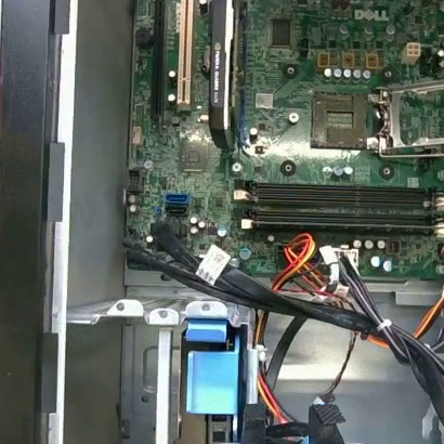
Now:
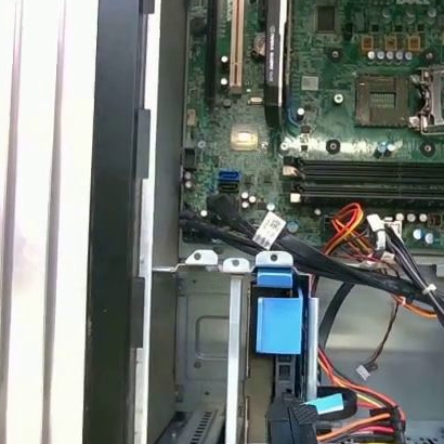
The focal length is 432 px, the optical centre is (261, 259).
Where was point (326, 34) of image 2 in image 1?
[281, 48]
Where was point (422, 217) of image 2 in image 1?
[381, 243]
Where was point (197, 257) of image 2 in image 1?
[120, 307]
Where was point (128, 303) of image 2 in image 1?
[37, 364]
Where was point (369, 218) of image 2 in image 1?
[322, 250]
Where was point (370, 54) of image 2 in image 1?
[327, 72]
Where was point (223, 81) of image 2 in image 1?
[171, 97]
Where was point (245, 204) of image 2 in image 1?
[194, 229]
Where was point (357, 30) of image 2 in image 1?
[314, 46]
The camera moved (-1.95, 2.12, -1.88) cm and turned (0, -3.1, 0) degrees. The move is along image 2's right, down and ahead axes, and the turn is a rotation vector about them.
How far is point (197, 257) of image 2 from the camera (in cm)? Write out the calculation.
Same point in image 1: (120, 307)
Lens distortion: small
Corrected for the turn = (120, 307) rotated by (0, 3.1, 0) degrees = (145, 306)
Disparity in x = 145 − 197 = -52 px
Pixels from centre = 145 − 261 = -116 px
Depth = (focal length × move right − pixels from centre × move ahead) / disparity = (432 × (-1.95) − (-116) × (-1.88)) / (-52) = (-842.4 − 218.08) / (-52) = -1060.48 / (-52) = 20.4 cm
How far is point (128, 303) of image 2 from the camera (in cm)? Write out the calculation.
Same point in image 1: (37, 364)
Lens distortion: small
Corrected for the turn = (37, 364) rotated by (0, 3.1, 0) degrees = (66, 361)
Disparity in x = 66 − 128 = -62 px
Pixels from centre = 66 − 261 = -195 px
Depth = (focal length × move right − pixels from centre × move ahead) / disparity = (432 × (-1.95) − (-195) × (-1.88)) / (-62) = (-842.4 − 366.6) / (-62) = -1209 / (-62) = 19.5 cm
